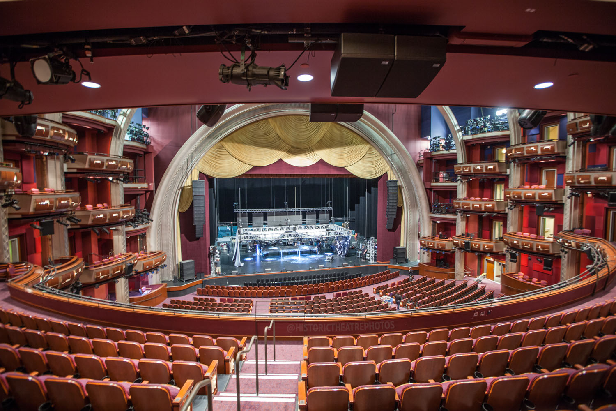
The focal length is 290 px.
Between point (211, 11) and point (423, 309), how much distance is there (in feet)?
21.7

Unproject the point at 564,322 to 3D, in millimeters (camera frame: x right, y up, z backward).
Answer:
(4942, -2256, -5516)

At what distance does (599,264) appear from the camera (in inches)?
285

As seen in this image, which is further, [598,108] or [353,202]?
[353,202]

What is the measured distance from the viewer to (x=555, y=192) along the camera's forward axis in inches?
474

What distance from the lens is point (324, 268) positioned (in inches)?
765

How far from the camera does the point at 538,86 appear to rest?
359 centimetres

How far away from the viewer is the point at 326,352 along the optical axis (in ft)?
14.1

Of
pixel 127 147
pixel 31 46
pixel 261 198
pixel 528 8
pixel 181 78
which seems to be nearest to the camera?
pixel 528 8

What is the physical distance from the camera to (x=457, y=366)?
3.79 meters

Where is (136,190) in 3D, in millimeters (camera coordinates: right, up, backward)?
(-9359, 841, -15648)

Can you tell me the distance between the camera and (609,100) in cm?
405

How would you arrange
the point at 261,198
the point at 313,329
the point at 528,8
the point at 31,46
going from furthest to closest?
the point at 261,198 → the point at 313,329 → the point at 31,46 → the point at 528,8

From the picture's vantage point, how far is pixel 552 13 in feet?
7.41

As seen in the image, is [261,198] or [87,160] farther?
[261,198]

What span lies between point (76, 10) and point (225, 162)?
53.7ft

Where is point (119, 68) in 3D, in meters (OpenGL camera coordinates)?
(-2.09, 1.52, -3.18)

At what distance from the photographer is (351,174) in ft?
72.9

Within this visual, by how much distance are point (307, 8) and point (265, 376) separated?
465 centimetres

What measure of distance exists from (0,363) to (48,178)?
938 cm

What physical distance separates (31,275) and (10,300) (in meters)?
1.43

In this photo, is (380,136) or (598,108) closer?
(598,108)

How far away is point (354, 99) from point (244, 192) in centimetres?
2122
